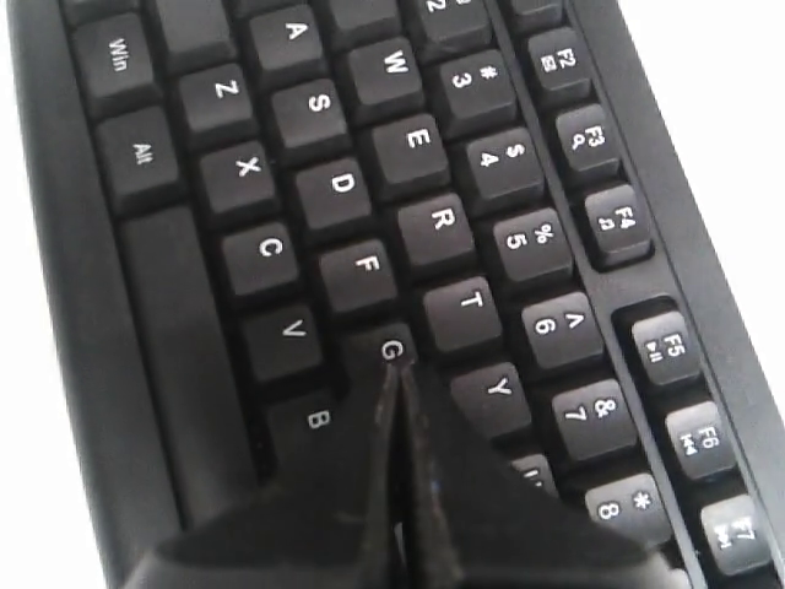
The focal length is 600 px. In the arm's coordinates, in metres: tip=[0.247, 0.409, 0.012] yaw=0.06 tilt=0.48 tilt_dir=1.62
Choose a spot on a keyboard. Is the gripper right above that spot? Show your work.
Keyboard: pixel (344, 184)
Spot straight below the gripper: (398, 436)
Offset right in the image ≈ -0.013 m
Offset up in the image ≈ 0.053 m
Image right, in the arm's axes = (cos(yaw), sin(yaw)) = (cos(0.06), sin(0.06)) = (0.998, 0.060)
Image up, in the arm's axes = (-sin(yaw), cos(yaw)) = (-0.060, 0.998)
Move = offset right * image right + offset up * image up = -0.013 * (0.998, 0.060) + 0.053 * (-0.060, 0.998) = (-0.016, 0.052) m
Target = tip + move = (0.247, 0.409) + (-0.016, 0.052) = (0.231, 0.461) m
Length of the move = sqrt((-0.016)^2 + 0.052^2) = 0.054 m
Lined up (within 0.02 m)? 0.054 >= 0.02, so no
